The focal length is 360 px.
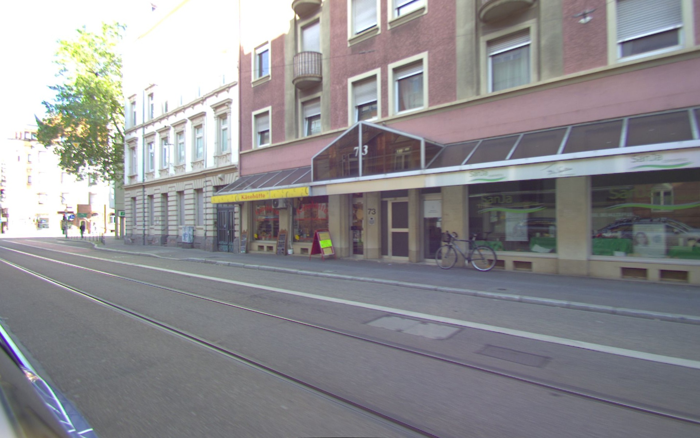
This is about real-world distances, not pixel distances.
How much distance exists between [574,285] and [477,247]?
2.79 metres

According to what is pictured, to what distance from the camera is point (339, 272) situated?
34.3ft

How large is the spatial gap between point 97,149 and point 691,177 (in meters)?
39.9

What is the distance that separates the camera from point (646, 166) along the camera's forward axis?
6.95m

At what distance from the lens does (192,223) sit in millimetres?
21713

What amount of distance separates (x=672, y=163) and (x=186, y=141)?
22314mm

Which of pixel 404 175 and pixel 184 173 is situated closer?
pixel 404 175

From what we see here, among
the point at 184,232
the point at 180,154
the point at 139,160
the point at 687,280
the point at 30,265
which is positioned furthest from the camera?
the point at 139,160

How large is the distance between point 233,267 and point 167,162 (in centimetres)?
1422

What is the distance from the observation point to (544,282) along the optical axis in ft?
26.7

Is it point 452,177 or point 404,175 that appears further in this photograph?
point 404,175

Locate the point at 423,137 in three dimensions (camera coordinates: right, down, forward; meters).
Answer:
(2.20, -2.18, 10.14)

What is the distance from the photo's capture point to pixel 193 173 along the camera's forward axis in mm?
21164

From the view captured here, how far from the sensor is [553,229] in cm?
1107

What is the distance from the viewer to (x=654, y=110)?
7942mm

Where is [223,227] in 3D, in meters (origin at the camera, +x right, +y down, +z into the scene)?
(-6.59, 0.54, 19.86)

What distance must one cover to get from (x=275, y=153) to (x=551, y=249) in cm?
1166

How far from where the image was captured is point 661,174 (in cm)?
1196

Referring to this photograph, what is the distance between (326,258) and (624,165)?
9.53 m

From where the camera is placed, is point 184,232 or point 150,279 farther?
point 184,232

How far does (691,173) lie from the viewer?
1151 cm

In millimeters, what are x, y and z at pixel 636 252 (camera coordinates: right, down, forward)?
(6901, 800, 8595)

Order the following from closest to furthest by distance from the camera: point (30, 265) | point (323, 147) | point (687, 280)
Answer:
point (687, 280)
point (323, 147)
point (30, 265)
